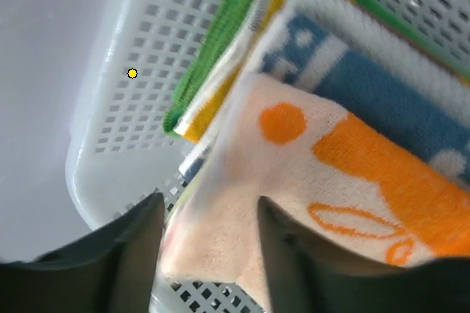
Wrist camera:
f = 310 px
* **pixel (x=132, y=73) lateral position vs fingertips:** 5.2 centimetres left
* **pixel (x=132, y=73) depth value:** 20.3 centimetres
